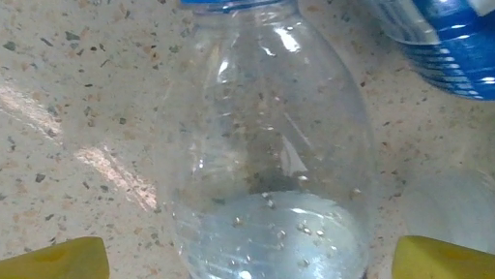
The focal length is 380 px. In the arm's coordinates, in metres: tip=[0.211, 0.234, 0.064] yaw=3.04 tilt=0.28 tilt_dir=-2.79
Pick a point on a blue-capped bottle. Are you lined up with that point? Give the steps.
Blue-capped bottle: at (233, 139)
Spot straight below the gripper: (243, 238)
Error right in the picture ≈ 0.005 m (measured in the arm's xy plane; from this camera angle, the point appears left of the landing spot)
Error up in the picture ≈ 0.015 m
Picture right, in the arm's axes = (cos(yaw), sin(yaw)) = (cos(3.04), sin(3.04)) = (-0.995, 0.101)
Picture up, in the arm's axes = (-sin(yaw), cos(yaw)) = (-0.101, -0.995)
Move = error right · picture right + error up · picture up = 0.005 · (-0.995, 0.101) + 0.015 · (-0.101, -0.995) = (-0.006, -0.014) m
Goal = tip + move = (0.211, 0.234) + (-0.006, -0.014) = (0.205, 0.220) m
Distance to move = √((-0.006)² + (-0.014)²) = 0.015 m
Lined up (within 0.02 m)? 0.015 < 0.02, so yes
